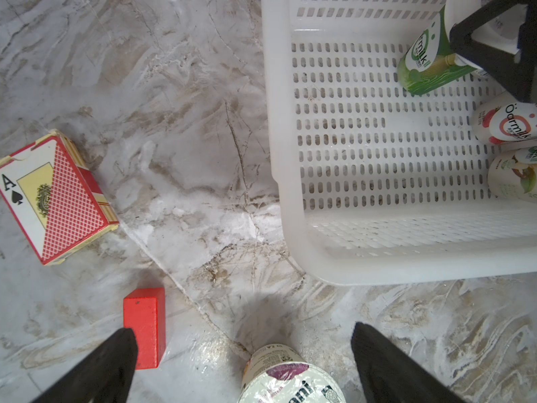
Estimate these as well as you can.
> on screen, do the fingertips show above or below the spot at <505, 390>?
above
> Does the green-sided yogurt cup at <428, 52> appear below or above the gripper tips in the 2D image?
above
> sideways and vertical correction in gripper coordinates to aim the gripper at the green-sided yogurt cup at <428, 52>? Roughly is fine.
right: 165mm; up: 115mm
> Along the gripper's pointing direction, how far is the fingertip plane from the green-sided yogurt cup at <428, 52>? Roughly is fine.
179mm
